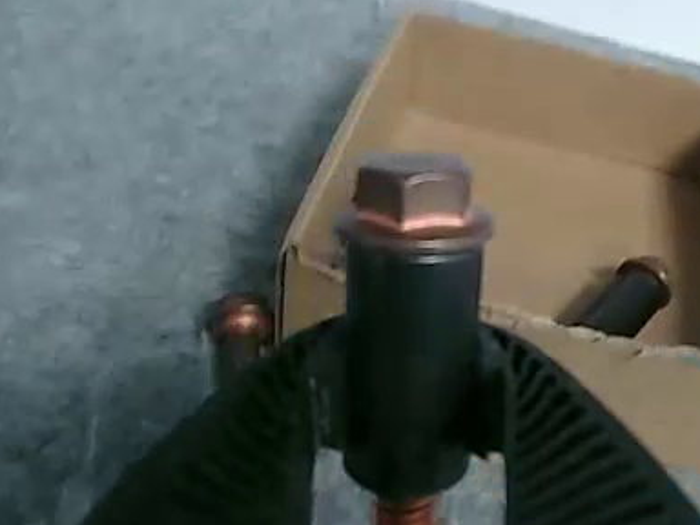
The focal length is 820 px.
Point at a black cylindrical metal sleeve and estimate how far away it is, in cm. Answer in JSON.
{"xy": [411, 301], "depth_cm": 10.9}
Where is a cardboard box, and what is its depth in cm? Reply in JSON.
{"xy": [602, 159], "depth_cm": 37.0}
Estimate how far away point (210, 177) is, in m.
0.31
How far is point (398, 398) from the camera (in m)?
0.11
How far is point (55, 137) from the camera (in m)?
0.32
